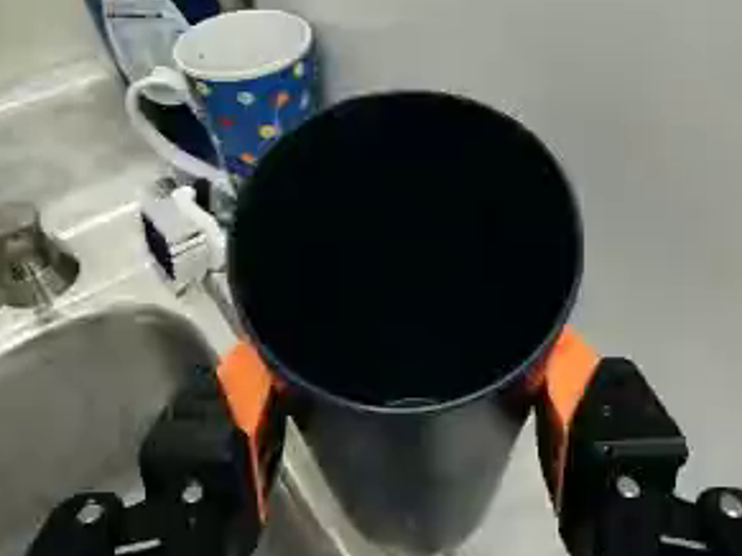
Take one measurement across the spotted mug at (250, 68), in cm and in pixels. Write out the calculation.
Real size ≈ 14.0 cm
Edge pixels: (164, 155), (301, 18)
Size in the image = √((301 − 164)² + (155 − 18)²) = 194 px
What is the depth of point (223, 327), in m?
0.408
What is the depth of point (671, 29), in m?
0.190
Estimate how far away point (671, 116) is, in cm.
20.5
